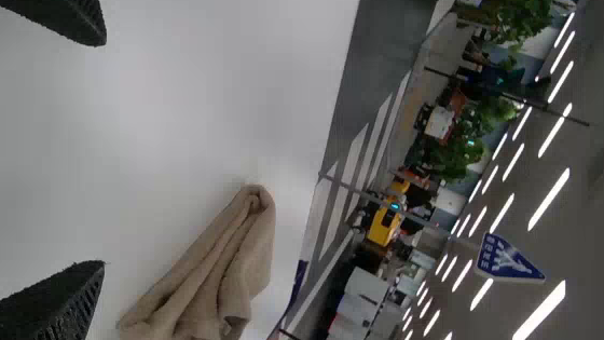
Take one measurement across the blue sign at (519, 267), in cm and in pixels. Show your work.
True span ≈ 52.1 cm
Edge pixels: (479, 251), (545, 277)
Span in pixels = √((545 - 479)² + (277 - 251)²) = 71 px
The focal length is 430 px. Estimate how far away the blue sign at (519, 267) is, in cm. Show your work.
Distance = focal length × true span / span in pixels = 430 × 52.1 / 71 = 315.5 cm
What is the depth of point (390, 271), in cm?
947.2
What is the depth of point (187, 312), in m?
0.430
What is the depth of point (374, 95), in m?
4.918
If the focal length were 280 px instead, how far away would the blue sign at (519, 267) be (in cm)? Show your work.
Distance = focal length × true span / span in pixels = 280 × 52.1 / 71 = 205.5 cm
